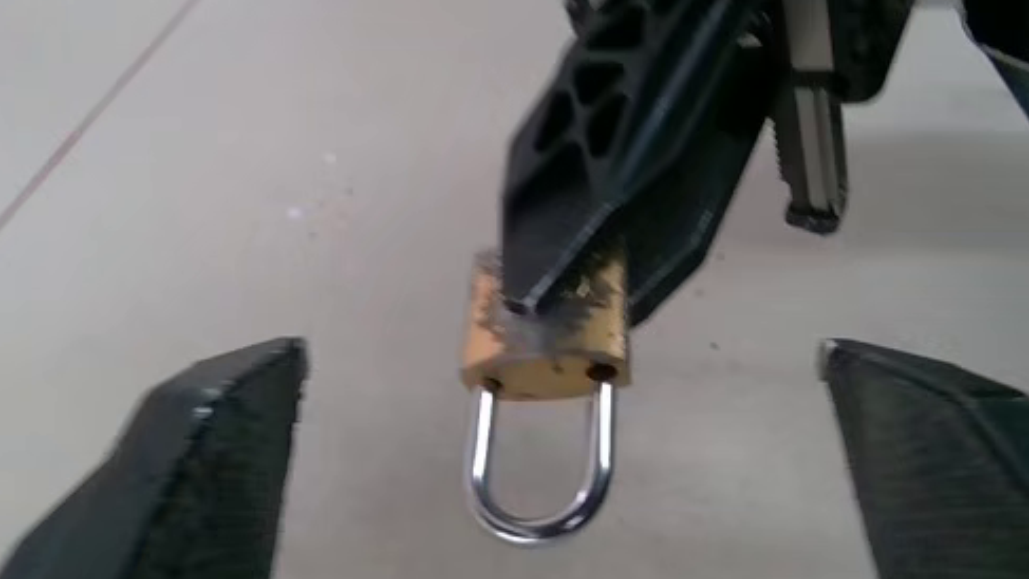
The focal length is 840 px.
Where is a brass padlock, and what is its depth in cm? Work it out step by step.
Position in the image: (565, 351)
Edge pixels: (475, 397), (614, 401)
Span in pixels = √((614 - 475)² + (401 - 397)²) = 139 px
Real span ≈ 1.9 cm
Distance from the camera = focal length × real span / span in pixels = 840 × 1.9 / 139 = 11.5 cm
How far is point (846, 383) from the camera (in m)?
0.10
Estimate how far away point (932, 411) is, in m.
0.08
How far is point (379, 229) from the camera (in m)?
0.28
